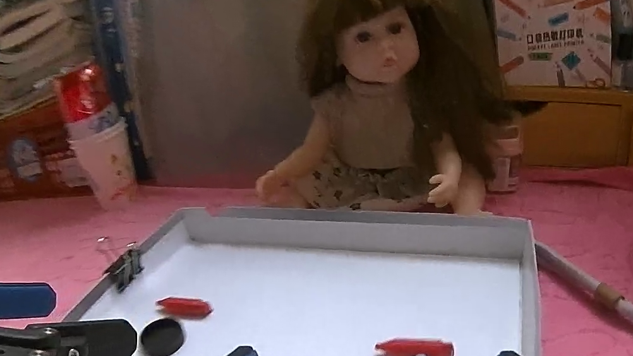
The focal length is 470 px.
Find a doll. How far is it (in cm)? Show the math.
Position in the image: (402, 94)
Endpoints: (303, 76), (484, 130)
Size in the image = √((484 - 303)² + (130 - 76)²) = 189 px
True size ≈ 16.8 cm
Distance = focal length × true size / size in the image = 470 × 16.8 / 189 = 41.8 cm
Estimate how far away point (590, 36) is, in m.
0.397
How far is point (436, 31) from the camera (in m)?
0.363
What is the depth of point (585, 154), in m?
0.446
